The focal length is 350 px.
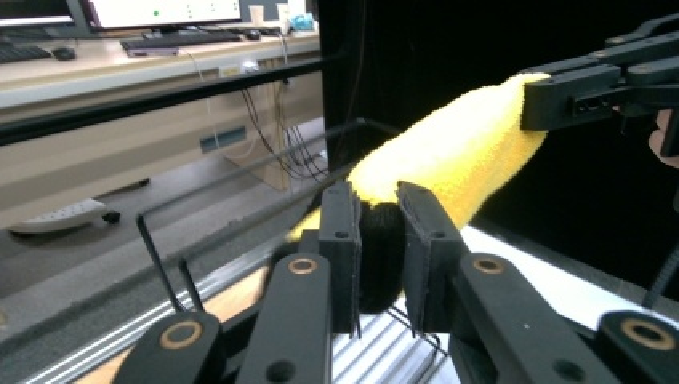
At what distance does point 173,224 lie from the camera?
62.60 inches

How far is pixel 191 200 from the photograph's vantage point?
1.747 m

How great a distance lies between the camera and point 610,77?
15.2 centimetres

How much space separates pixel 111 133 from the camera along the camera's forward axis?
1173 millimetres

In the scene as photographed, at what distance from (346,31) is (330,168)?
63.3 centimetres

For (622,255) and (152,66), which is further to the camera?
(152,66)

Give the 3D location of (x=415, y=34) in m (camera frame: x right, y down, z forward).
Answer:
(0.286, -0.599, 1.312)

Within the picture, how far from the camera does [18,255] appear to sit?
1.413 metres

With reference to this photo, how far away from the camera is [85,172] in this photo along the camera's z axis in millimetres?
1167

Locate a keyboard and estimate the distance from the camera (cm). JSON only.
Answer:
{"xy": [175, 37], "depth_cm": 141.1}

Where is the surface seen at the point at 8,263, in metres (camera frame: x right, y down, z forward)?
(-1.322, 0.283, 1.379)

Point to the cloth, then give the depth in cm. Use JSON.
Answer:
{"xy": [457, 151], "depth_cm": 14.3}

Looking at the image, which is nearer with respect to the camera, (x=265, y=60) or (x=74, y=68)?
(x=74, y=68)

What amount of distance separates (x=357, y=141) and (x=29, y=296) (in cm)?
137.9

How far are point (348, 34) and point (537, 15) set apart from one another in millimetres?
636

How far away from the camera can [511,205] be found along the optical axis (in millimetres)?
1190

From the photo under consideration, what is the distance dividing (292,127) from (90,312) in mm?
1095

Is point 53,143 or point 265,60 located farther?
point 265,60

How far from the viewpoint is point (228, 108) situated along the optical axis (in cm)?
143.3
